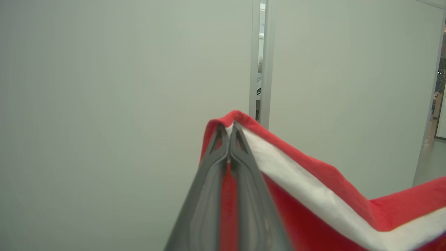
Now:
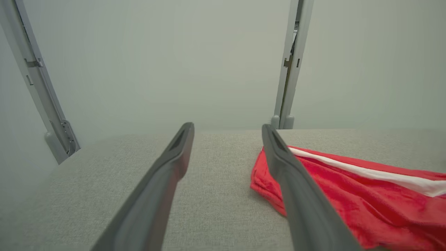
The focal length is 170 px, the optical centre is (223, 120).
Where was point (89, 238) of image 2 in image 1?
out of view
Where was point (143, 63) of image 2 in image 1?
[84, 180]
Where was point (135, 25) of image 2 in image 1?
[77, 139]
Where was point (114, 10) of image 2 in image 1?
[52, 123]
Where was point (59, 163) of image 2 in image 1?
out of view
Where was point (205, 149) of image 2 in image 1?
out of view
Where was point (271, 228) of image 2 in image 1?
out of view
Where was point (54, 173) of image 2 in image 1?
out of view
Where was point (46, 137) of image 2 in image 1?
out of view
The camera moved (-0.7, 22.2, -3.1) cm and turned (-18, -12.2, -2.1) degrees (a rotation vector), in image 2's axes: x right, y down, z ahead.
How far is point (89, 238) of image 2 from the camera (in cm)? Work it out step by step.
Match in image 1: out of view, so can't triangulate
Estimated depth ≈ 19.8 cm
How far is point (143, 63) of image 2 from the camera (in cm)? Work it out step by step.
Match in image 1: (84, 180)
Lens distortion: too large to triangulate
Estimated depth ≈ 67.6 cm
